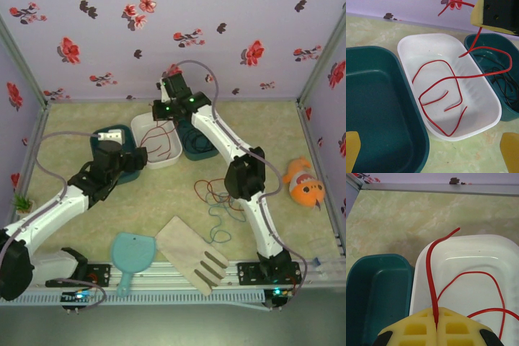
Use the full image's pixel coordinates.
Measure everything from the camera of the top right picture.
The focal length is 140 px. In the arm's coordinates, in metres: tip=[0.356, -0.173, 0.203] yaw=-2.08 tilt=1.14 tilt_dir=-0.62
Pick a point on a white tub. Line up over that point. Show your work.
White tub: at (431, 47)
Going straight down, the gripper lands at: (403, 163)
Gap right in the image ≈ 0.039 m
Gap up in the image ≈ 0.270 m
Image right, in the arm's axes = (cos(yaw), sin(yaw)) = (cos(-2.08), sin(-2.08)) = (-0.487, -0.873)
Image up, in the arm's axes = (-sin(yaw), cos(yaw)) = (0.873, -0.487)
Move = gap right * image right + gap up * image up = 0.039 * (-0.487, -0.873) + 0.270 * (0.873, -0.487) = (0.217, -0.166) m
New position = tip + move = (0.356, -0.173) + (0.217, -0.166) = (0.573, -0.339) m
Distance to move = sqrt(0.217^2 + (-0.166)^2) = 0.273 m
Lined up before moving (within 0.02 m)? 0.273 >= 0.02, so no
